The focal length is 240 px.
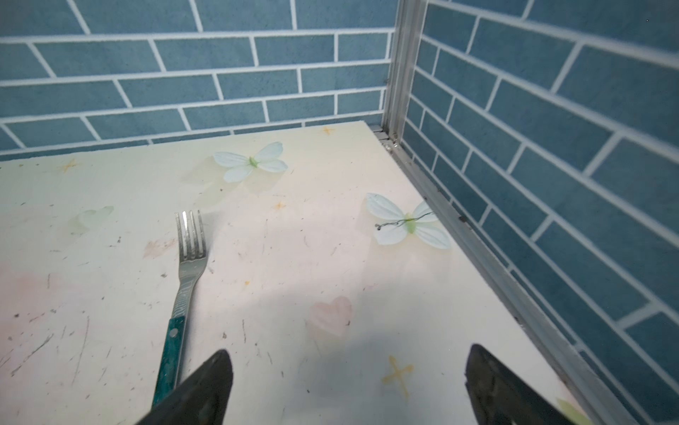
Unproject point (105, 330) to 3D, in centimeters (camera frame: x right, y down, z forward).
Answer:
(-19.6, 8.2, 19.5)

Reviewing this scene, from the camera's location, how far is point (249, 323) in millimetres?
203

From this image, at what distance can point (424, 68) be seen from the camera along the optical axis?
391mm

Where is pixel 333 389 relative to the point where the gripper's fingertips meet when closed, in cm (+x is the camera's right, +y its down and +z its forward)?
(-0.8, 6.3, 8.0)

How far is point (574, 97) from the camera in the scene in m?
0.208

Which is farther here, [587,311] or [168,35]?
[168,35]

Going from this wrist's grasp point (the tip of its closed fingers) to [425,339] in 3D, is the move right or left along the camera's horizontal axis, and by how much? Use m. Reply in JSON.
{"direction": "right", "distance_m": 0.067}

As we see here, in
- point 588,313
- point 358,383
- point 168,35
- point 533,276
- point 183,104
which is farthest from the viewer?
point 183,104

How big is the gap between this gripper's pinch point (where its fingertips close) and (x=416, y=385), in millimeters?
117

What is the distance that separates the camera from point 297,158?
1.225 ft

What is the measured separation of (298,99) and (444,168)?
0.896ft

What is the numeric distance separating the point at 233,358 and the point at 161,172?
0.284 metres

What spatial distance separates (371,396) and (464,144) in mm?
312

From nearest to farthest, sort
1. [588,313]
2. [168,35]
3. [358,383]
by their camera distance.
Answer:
1. [358,383]
2. [588,313]
3. [168,35]

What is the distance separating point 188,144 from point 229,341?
1.078ft

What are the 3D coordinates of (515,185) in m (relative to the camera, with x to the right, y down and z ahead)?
(0.195, -0.040, 0.275)

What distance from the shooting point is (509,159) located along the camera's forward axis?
0.908 feet

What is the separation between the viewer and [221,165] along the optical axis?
1.162 ft

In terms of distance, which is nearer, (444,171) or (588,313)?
(588,313)

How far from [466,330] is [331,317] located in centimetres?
11.6

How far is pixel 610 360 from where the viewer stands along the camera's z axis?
0.213 metres

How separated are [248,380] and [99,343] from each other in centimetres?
12.5

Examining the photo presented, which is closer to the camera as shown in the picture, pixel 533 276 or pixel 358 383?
pixel 358 383

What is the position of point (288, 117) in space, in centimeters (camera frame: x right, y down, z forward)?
(-10.4, -17.8, 43.5)

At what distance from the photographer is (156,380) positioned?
17.4 centimetres

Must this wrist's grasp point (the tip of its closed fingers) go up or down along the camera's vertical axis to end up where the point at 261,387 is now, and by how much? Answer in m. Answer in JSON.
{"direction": "down", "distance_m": 0.061}

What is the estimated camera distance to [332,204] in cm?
30.6
